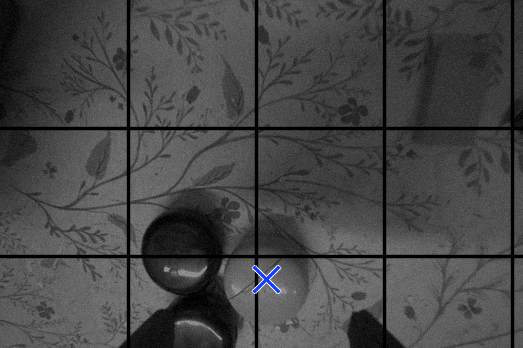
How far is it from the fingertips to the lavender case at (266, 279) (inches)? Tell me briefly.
Close to 1.2 inches.

